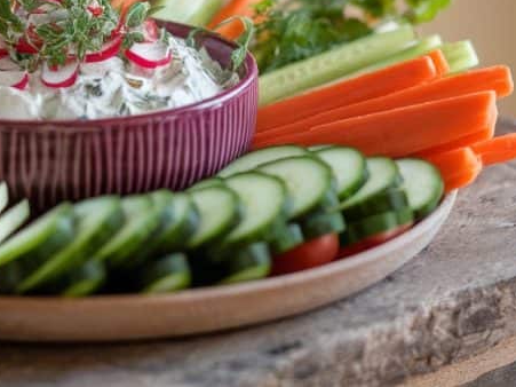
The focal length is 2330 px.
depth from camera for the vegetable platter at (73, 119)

Around 897 millimeters.

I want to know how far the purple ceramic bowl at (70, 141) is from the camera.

Around 892 millimeters.

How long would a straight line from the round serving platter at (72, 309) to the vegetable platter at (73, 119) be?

Around 80 millimeters.

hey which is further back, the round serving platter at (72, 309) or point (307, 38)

Point (307, 38).

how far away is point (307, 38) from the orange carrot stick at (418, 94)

Around 115 millimeters.

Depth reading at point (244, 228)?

Around 873 millimeters.

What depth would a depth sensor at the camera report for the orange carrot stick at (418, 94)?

Around 969 millimeters.

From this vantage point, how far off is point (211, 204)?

Around 882 millimeters.

